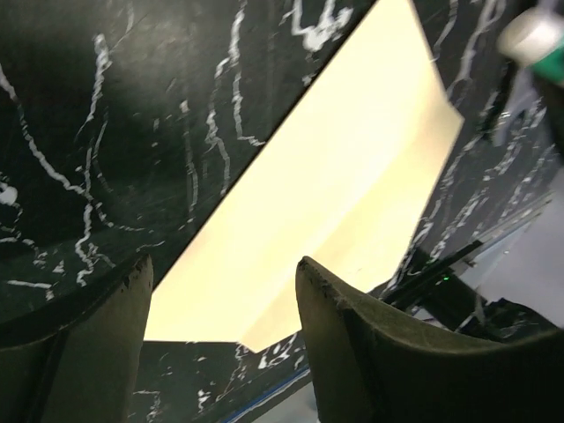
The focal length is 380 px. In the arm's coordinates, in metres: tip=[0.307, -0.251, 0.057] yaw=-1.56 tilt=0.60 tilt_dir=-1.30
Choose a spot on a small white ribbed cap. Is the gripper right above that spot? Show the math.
Small white ribbed cap: at (532, 34)
Where the gripper would land: (176, 207)
Gap right in the image ≈ 0.163 m
Gap up in the image ≈ 0.061 m
Image right, in the arm's axes = (cos(yaw), sin(yaw)) = (cos(-1.56), sin(-1.56)) = (0.011, -1.000)
Image up, in the arm's axes = (-sin(yaw), cos(yaw)) = (1.000, 0.011)
Move = gap right × image right + gap up × image up = 0.163 × (0.011, -1.000) + 0.061 × (1.000, 0.011) = (0.063, -0.162) m
Goal = tip + move = (0.307, -0.251) + (0.063, -0.162) = (0.370, -0.413) m
Length of the move = √(0.063² + (-0.162)²) = 0.174 m
Lined up (within 0.02 m)? 0.174 ≥ 0.02, so no
